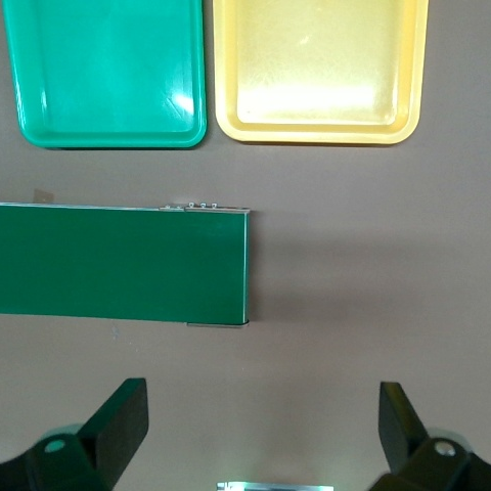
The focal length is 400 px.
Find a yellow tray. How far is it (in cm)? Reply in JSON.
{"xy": [312, 71], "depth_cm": 52.8}
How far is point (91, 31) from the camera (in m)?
0.523
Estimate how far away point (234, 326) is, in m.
0.534
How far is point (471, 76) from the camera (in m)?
0.523
